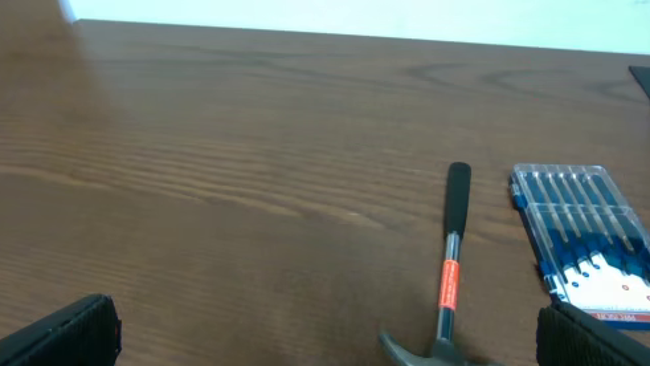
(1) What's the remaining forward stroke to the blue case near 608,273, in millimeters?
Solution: Roughly 138 millimeters ahead of the tips.
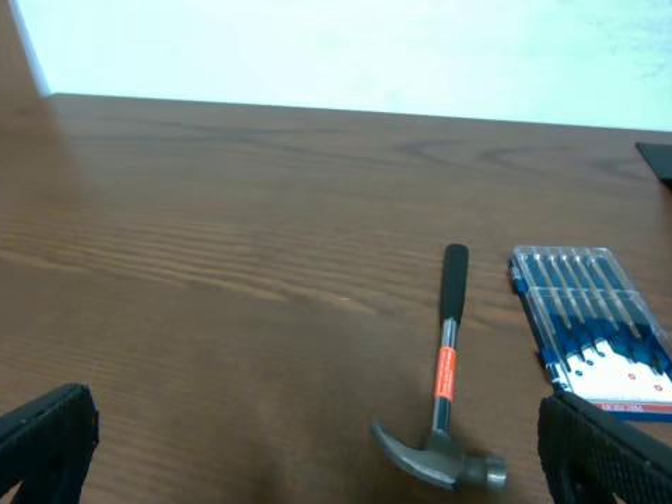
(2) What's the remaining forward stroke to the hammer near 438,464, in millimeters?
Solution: Roughly 76 millimeters ahead of the tips.
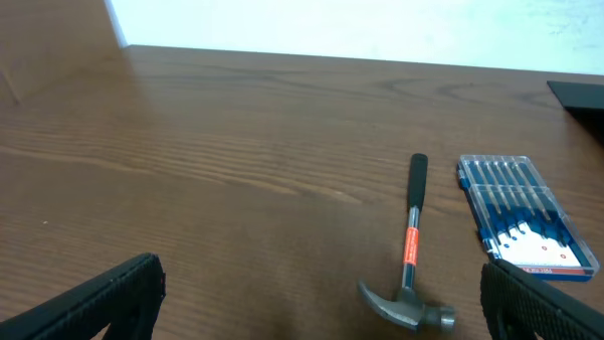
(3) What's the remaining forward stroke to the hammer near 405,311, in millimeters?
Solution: Roughly 76 millimeters ahead of the tips.
